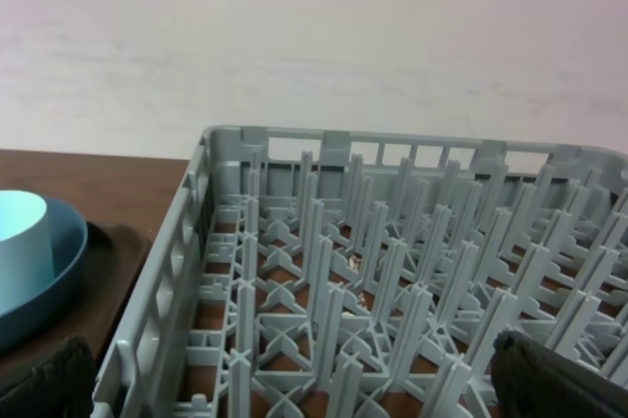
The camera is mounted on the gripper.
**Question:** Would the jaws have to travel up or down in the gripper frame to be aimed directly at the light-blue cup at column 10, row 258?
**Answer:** down

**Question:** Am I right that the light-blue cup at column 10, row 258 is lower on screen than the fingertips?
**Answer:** no

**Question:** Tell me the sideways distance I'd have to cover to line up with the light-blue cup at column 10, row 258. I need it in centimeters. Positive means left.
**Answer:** 18.7

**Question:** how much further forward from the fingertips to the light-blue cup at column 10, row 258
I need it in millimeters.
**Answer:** 163

